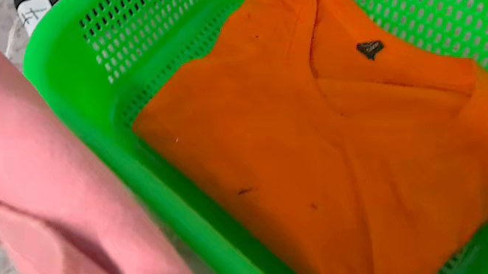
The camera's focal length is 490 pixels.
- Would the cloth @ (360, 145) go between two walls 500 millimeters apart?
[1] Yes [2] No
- 1
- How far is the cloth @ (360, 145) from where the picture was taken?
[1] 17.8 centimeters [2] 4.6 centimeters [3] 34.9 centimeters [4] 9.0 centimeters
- 3
